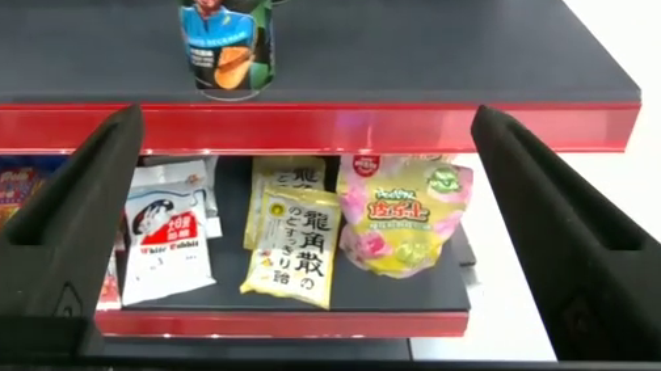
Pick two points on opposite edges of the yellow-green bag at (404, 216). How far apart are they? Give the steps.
Actual size ≈ 15.1 cm
Endpoints: (345, 216), (460, 216)
Size in pixels = 460 - 345 = 115 px
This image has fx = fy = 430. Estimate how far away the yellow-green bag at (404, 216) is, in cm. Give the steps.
Distance = focal length * actual size / size in pixels = 430 * 15.1 / 115 = 56.5 cm
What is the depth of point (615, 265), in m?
0.07
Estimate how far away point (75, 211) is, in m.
0.09
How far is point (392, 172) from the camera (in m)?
0.57
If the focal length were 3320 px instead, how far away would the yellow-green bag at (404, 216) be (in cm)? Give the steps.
Distance = focal length * actual size / size in pixels = 3320 * 15.1 / 115 = 435.9 cm
